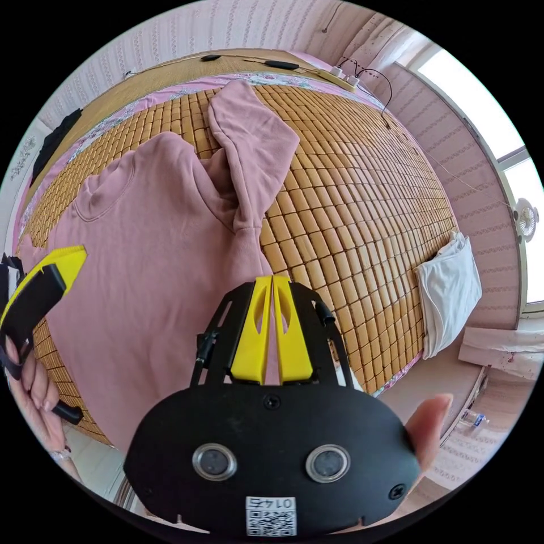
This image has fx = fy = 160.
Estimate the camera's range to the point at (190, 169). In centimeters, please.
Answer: 15.9
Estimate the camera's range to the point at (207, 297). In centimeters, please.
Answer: 17.0
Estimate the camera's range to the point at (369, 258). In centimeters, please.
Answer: 22.3
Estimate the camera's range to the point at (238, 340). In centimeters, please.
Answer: 7.1
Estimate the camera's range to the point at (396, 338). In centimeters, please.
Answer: 22.5
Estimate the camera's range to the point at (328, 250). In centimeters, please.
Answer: 21.0
